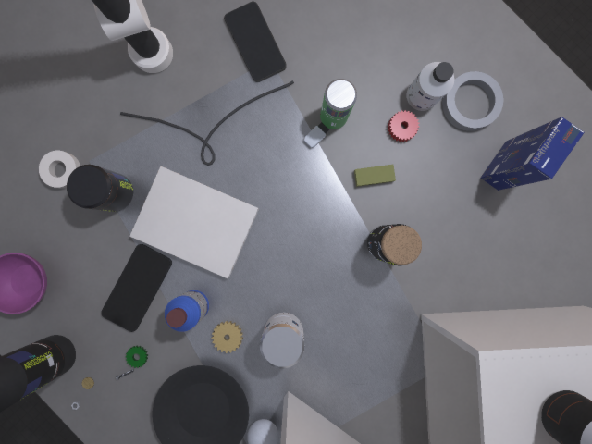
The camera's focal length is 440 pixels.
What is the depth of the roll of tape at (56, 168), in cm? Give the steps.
Real size: about 6.9 cm
Endpoints: (46, 184), (67, 153)
Size in the image = sqrt((67 - 46)^2 + (184 - 153)^2) = 37 px
Depth = focal length * real size / size in the image = 440 * 6.9 / 37 = 82.1 cm
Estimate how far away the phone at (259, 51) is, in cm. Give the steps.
Real size: about 14.6 cm
Endpoints: (238, 7), (271, 75)
Size in the image = sqrt((271 - 238)^2 + (75 - 7)^2) = 76 px
Depth = focal length * real size / size in the image = 440 * 14.6 / 76 = 84.5 cm
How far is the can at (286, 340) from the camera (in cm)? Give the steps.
Real size: about 7.0 cm
Endpoints: (261, 340), (303, 340)
Size in the image = 303 - 261 = 42 px
Depth = focal length * real size / size in the image = 440 * 7.0 / 42 = 73.3 cm
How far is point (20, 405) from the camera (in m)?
1.639
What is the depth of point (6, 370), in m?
0.644
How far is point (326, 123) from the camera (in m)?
0.811
